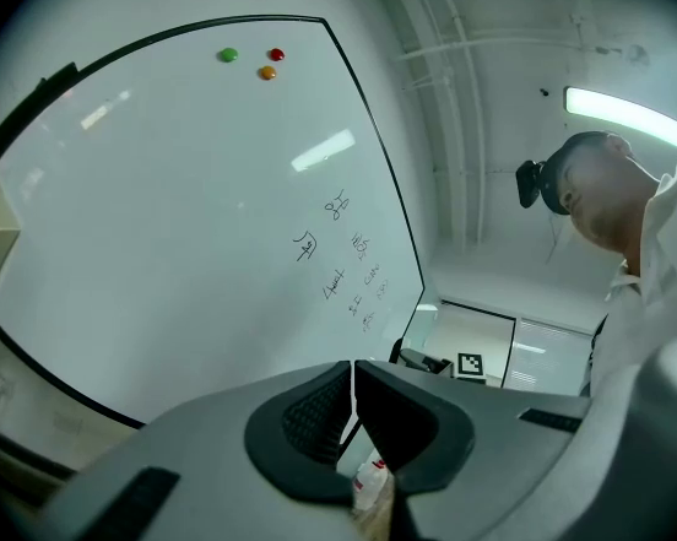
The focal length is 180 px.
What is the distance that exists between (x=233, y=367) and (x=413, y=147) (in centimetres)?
202.0

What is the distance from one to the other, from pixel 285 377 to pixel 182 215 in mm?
267

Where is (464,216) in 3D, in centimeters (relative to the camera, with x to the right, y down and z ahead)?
(154.6, -68.0, 196.3)

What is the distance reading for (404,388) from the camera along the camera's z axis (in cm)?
6.9

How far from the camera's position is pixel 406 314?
0.850 metres

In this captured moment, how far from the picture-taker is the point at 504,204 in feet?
5.763

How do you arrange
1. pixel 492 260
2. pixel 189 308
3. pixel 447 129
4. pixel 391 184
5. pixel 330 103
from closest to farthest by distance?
pixel 189 308 < pixel 330 103 < pixel 391 184 < pixel 447 129 < pixel 492 260

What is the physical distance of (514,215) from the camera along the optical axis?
1.751m

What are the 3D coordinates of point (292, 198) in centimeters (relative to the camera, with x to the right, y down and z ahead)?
(-8.9, -13.9, 33.9)

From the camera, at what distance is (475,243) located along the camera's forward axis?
7.579 ft

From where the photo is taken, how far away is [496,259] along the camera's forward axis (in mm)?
2030

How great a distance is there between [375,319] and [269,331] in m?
0.402

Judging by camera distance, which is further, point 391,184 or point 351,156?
point 391,184

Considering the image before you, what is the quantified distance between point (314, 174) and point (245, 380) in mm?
439

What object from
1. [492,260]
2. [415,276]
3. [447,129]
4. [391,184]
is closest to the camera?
[391,184]

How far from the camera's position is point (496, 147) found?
4.570 feet

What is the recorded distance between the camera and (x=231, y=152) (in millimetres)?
245

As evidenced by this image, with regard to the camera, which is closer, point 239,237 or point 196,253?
point 196,253

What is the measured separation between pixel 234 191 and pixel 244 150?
0.073m

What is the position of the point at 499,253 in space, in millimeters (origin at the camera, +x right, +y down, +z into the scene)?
(2229, -250, 2047)

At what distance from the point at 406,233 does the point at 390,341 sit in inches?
18.59

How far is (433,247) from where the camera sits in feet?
8.194

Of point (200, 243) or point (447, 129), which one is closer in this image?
point (200, 243)
